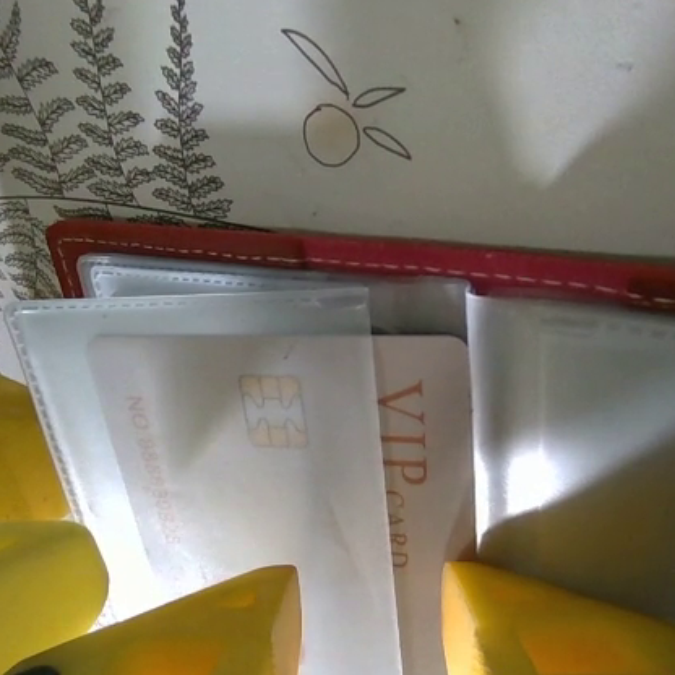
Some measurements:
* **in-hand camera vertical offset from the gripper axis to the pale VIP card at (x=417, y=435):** Up: 26 mm
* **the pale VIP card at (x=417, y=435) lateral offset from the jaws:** Right: 6 mm
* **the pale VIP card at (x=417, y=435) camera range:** 85 mm
